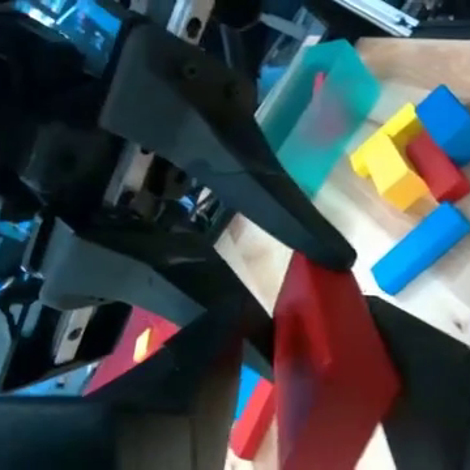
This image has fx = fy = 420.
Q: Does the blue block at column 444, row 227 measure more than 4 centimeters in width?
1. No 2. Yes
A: 1
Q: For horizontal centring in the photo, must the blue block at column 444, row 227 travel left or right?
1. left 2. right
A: 1
